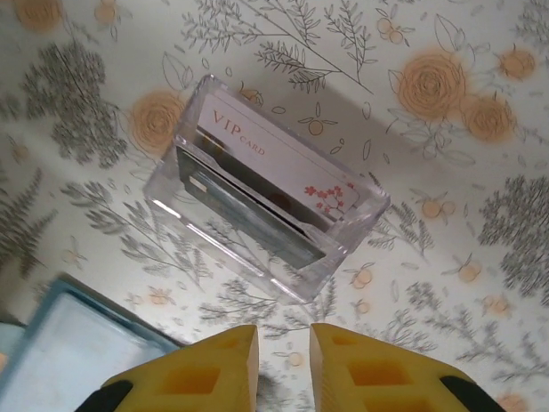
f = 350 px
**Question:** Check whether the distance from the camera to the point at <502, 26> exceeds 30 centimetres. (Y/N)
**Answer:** N

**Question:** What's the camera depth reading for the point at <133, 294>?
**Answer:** About 22.4 centimetres

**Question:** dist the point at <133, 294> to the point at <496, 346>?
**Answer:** About 23.7 centimetres

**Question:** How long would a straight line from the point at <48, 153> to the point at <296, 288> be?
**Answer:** About 18.1 centimetres

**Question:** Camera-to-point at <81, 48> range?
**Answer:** About 22.0 centimetres

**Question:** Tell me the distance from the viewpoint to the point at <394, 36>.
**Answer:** About 21.6 centimetres

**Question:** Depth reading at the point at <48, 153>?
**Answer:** About 22.3 centimetres

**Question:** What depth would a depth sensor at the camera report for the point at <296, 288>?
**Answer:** About 22.1 centimetres

